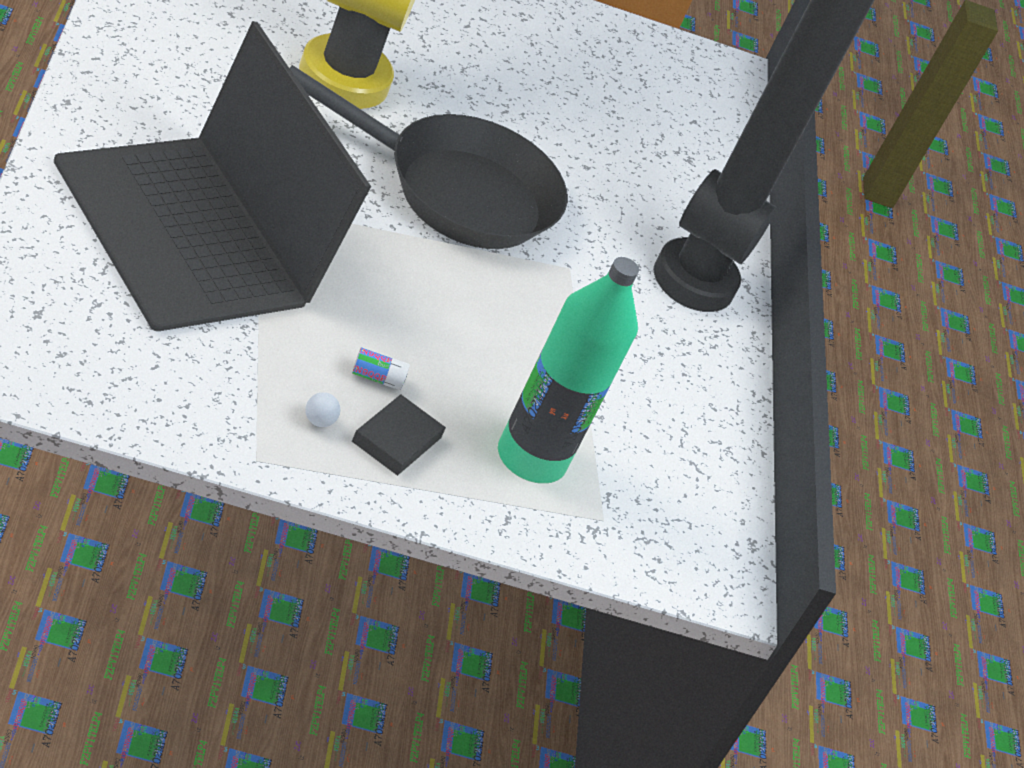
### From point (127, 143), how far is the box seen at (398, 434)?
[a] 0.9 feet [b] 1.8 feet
[b]

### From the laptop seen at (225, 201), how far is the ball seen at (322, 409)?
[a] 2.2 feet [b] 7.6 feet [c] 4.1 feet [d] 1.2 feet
[d]

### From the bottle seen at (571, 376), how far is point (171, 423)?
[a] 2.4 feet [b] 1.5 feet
[b]

